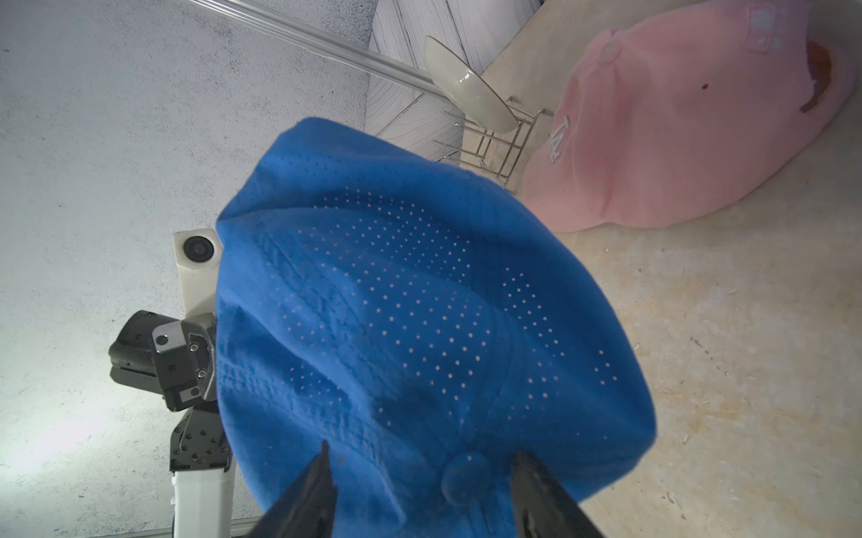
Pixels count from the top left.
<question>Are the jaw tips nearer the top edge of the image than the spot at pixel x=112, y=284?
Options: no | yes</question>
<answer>no</answer>
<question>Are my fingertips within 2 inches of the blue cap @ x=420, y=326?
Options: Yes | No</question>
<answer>Yes</answer>
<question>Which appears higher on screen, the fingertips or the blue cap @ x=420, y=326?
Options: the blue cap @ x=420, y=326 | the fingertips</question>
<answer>the blue cap @ x=420, y=326</answer>
